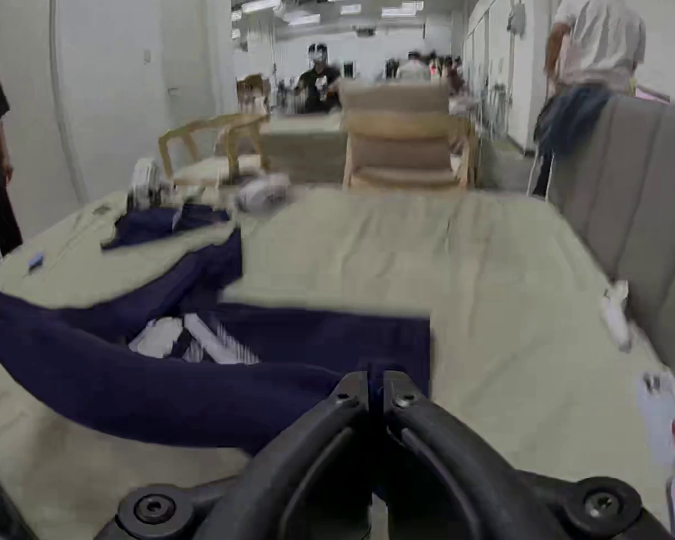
<question>Find the depth of the spot at pixel (370, 306). Use cm. A rough figure will do.</question>
<answer>51 centimetres</answer>
<question>Estimate the camera's range to the spot at pixel (424, 284). Use cm. A rough figure will do.</question>
<answer>54 centimetres</answer>
<question>camera-to-spot at pixel (132, 197) minus camera-to-spot at pixel (215, 295)? Use cm. A rough figure will do.</question>
<answer>45 centimetres</answer>
<question>Depth to the spot at pixel (451, 165), please. Use cm. A rough figure will do.</question>
<answer>112 centimetres</answer>
<question>The spot at pixel (188, 196) is how far from the camera? Use cm. A rough figure will do.</question>
<answer>109 centimetres</answer>
<question>Find the distance between the spot at pixel (132, 197) and the spot at pixel (188, 196). Use cm. A rough figure will do.</question>
<answer>22 centimetres</answer>
<question>Tell me how far into the scene the spot at pixel (614, 339) sits, measured from the camera. Use cm. A rough figure will do.</question>
<answer>36 centimetres</answer>
<question>What distance is there between the spot at pixel (451, 165) and the spot at pixel (370, 306)? Use cm. A rough figure will do.</question>
<answer>86 centimetres</answer>
